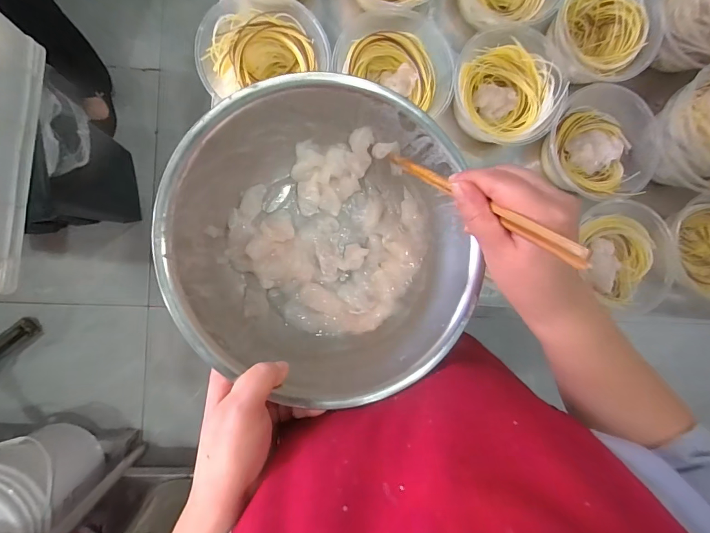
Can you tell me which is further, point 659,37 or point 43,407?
point 43,407

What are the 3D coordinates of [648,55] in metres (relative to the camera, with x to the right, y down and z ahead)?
(0.433, -0.310, 0.559)

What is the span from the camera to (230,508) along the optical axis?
0.262 m

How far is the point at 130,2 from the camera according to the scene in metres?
1.364

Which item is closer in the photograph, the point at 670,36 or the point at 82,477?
the point at 670,36

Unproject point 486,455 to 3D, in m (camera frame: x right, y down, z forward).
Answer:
(0.084, 0.121, 0.242)

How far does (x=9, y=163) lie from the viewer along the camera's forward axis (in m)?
0.684

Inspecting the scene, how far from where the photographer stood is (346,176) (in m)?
0.418

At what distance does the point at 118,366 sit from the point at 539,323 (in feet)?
4.946

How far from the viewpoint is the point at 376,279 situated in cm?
42.7

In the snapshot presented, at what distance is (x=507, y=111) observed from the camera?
582 millimetres

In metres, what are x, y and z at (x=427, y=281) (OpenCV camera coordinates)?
(0.077, 0.016, 0.407)

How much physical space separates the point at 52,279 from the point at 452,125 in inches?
53.51

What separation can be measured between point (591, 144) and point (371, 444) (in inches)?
22.34

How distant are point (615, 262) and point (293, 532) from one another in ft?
1.950

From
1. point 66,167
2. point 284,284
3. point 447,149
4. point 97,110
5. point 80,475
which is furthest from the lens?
point 97,110

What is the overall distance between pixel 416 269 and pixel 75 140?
33.91 inches

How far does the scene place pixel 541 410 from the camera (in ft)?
0.994

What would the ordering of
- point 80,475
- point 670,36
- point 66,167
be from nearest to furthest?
1. point 670,36
2. point 66,167
3. point 80,475

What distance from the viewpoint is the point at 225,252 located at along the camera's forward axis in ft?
1.265

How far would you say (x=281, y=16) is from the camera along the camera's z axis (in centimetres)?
51.9

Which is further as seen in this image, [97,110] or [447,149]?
[97,110]

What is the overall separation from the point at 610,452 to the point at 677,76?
24.83 inches
